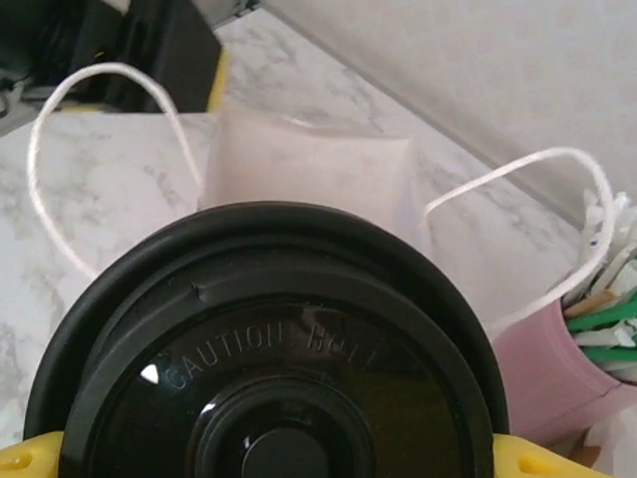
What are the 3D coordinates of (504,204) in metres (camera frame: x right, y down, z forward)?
(0.223, -0.041, 0.686)

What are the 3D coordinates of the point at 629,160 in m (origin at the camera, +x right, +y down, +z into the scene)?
(0.335, -0.085, 0.626)

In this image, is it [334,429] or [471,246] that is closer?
[334,429]

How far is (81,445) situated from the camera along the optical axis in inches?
3.09

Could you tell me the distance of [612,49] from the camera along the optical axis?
0.574 meters

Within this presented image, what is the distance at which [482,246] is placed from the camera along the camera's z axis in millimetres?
643

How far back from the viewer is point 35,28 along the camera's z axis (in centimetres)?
23.7

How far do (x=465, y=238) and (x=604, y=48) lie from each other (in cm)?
23.2

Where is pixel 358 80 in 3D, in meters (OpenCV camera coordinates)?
(0.053, -0.218, 0.774)

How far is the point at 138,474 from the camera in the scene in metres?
0.081

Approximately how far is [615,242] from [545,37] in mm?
316

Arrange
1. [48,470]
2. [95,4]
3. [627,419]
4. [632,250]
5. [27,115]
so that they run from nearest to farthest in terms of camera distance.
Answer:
[48,470], [95,4], [632,250], [627,419], [27,115]

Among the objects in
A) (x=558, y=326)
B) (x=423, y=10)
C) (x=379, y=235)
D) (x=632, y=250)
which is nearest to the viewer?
(x=379, y=235)

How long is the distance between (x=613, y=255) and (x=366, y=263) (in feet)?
1.129

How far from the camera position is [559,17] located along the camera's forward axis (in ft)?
1.935

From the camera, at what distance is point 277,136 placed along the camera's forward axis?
341 millimetres

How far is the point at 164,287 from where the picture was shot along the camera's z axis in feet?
0.294

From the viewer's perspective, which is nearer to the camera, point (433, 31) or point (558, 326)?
point (558, 326)

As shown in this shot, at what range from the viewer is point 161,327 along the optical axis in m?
0.079

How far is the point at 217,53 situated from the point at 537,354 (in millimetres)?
332

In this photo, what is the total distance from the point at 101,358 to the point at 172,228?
0.025 meters

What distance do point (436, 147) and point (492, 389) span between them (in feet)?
2.135

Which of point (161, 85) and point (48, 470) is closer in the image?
point (48, 470)
